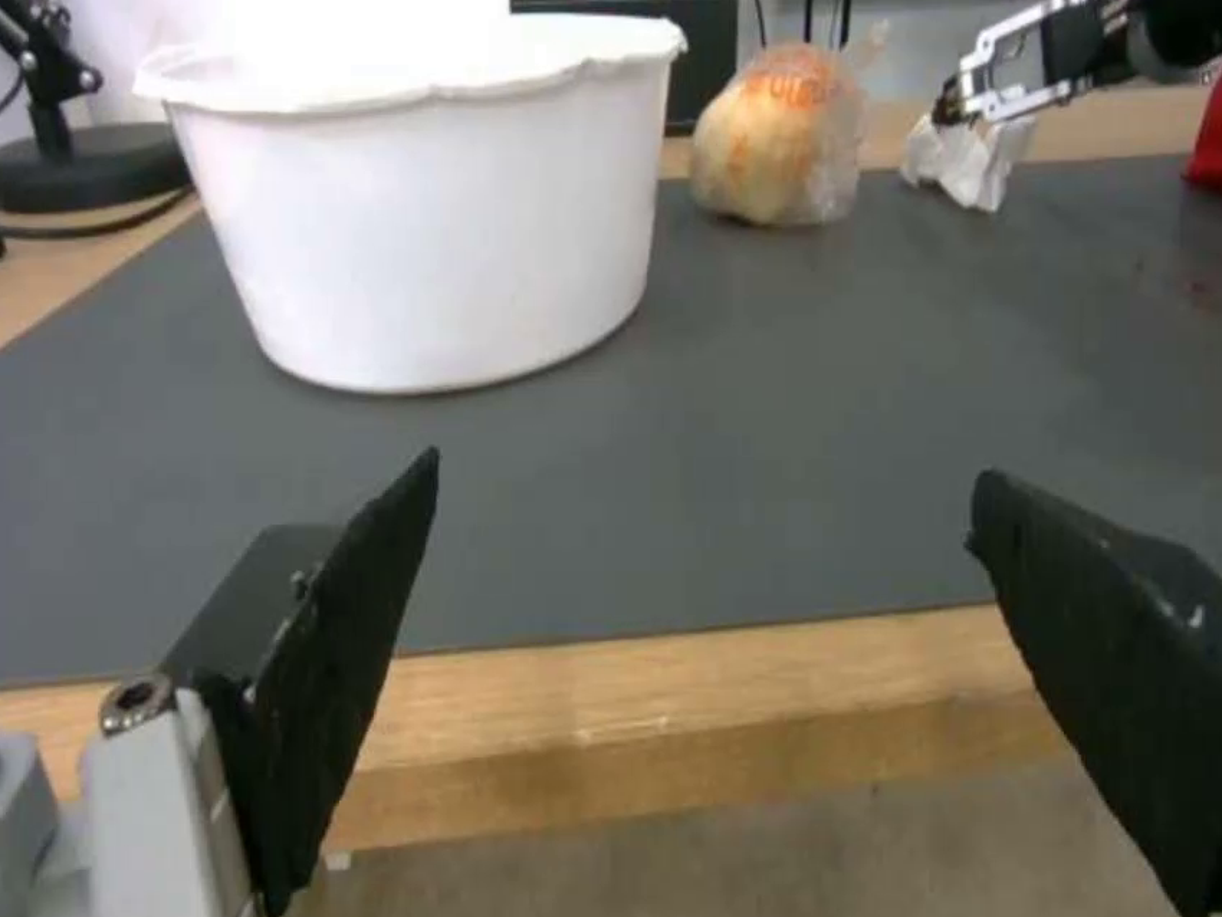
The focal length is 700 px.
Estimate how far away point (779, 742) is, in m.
0.17
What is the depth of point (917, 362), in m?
0.29
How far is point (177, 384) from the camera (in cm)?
29.1
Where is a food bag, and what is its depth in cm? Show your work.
Position in the image: (777, 140)
Edge pixels: (709, 105), (863, 132)
Apparent size = √((863 - 709)² + (132 - 105)²) = 156 px
Actual size ≈ 9.6 cm
Depth = focal length × actual size / apparent size = 700 × 9.6 / 156 = 43.1 cm
